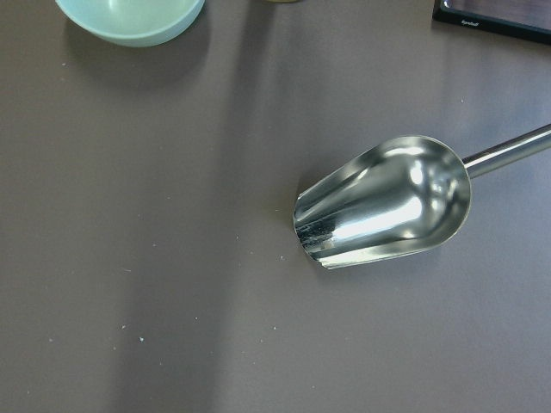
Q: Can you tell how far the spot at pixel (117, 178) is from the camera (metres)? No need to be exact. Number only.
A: 0.36
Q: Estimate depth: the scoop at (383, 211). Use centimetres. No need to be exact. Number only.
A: 33
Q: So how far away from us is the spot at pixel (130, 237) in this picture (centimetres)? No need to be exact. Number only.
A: 36
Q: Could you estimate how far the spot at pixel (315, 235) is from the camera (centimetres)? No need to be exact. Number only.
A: 35
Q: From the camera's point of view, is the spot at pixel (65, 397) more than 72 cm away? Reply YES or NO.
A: NO
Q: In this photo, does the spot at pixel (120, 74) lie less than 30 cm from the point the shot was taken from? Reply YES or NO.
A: NO
